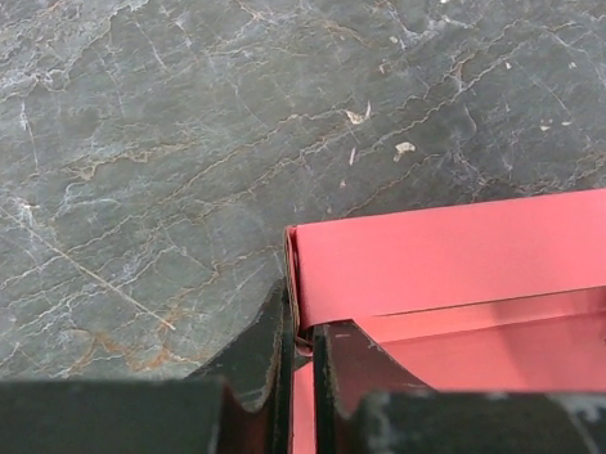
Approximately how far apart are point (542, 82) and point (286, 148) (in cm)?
12.0

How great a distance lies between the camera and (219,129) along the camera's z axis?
0.22m

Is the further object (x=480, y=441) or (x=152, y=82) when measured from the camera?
(x=152, y=82)

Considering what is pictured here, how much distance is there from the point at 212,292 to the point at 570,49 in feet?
0.64

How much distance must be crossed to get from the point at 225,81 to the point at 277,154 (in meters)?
0.04

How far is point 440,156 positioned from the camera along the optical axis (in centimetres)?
21.7

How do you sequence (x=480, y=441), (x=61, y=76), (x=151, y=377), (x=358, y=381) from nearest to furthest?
1. (x=480, y=441)
2. (x=358, y=381)
3. (x=151, y=377)
4. (x=61, y=76)

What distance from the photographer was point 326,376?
0.09 m

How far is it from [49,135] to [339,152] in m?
0.12

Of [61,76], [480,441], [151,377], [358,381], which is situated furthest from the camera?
[61,76]

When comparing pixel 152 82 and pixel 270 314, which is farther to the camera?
pixel 152 82

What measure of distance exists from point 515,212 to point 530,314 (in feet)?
0.30

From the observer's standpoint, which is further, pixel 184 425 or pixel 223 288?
pixel 223 288

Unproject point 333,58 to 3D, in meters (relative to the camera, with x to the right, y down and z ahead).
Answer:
(0.014, -0.075, 0.224)

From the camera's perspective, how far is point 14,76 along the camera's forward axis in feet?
0.72

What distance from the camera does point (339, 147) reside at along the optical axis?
0.712ft

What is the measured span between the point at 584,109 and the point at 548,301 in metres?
0.10

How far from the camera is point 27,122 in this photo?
8.49 inches

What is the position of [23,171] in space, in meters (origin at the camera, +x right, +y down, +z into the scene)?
(-0.117, -0.023, 0.212)

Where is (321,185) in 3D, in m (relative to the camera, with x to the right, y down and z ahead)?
(0.008, -0.017, 0.214)

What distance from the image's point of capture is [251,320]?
0.660 feet

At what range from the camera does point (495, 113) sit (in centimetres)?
22.2

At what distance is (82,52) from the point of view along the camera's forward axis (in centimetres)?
22.2
